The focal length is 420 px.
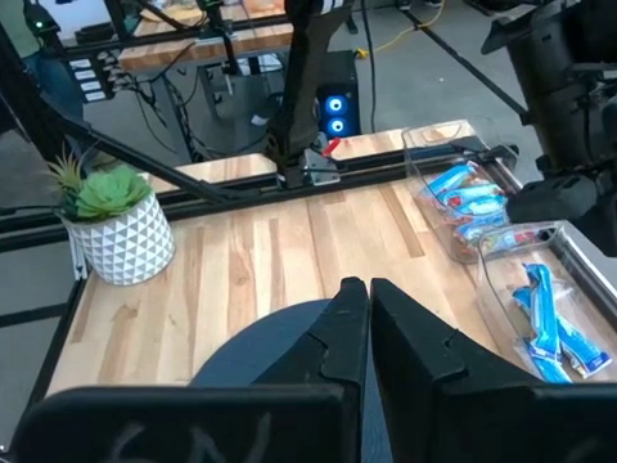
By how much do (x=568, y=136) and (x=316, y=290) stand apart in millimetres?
397

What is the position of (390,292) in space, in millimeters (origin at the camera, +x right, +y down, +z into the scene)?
(19, 14, 94)

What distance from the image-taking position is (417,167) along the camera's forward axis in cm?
78.6

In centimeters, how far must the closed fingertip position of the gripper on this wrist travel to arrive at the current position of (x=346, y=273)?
52.9

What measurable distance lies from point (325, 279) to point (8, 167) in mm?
3018

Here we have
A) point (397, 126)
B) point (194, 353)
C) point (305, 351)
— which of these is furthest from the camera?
point (397, 126)

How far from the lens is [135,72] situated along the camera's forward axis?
1.611 metres

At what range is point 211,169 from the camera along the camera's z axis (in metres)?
0.897

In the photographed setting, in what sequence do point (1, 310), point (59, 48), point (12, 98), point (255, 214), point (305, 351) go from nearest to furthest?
point (305, 351) < point (12, 98) < point (255, 214) < point (59, 48) < point (1, 310)

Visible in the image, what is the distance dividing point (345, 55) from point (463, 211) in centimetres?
189.1

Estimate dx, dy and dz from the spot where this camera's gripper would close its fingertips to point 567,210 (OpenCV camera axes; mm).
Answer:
(162, -32, 170)

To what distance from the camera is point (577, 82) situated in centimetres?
29.0

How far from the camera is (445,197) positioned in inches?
27.26

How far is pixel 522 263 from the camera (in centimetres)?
60.0

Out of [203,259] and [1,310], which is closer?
[203,259]

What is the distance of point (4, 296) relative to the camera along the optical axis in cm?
193.1

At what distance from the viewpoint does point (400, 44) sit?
375.3 cm

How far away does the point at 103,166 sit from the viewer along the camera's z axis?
67.4cm

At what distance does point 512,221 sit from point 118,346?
528 millimetres

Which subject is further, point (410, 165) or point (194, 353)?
point (410, 165)

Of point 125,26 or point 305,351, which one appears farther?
point 125,26

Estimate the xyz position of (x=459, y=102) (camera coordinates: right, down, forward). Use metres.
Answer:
(1.026, -0.876, 2.760)

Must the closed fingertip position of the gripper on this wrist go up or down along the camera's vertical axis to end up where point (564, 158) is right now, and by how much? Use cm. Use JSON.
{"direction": "up", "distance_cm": 7.5}

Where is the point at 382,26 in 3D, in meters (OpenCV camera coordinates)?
(0.751, -2.072, 4.153)

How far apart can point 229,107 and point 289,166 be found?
2112 millimetres

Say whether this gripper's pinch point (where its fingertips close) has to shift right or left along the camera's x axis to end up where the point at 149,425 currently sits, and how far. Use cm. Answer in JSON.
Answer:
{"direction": "left", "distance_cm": 3.1}

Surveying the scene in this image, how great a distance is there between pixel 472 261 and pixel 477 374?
0.599 meters
